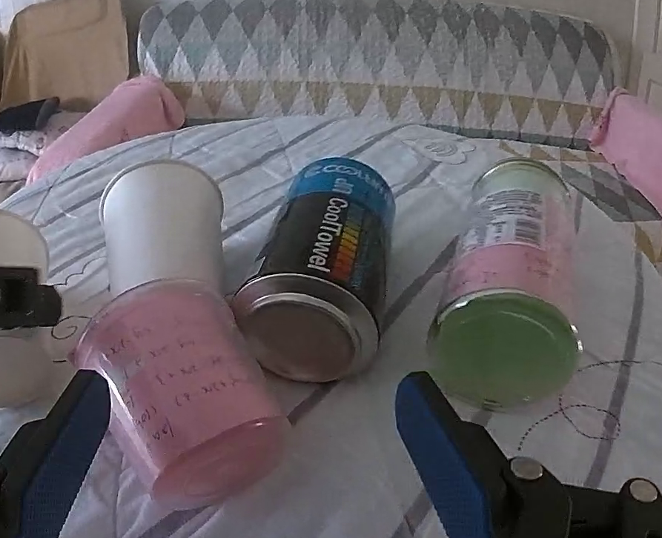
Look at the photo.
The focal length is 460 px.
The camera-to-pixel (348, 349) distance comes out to 18 cm.
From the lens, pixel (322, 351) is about 19 cm away.
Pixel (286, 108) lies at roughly 127 cm from the camera.
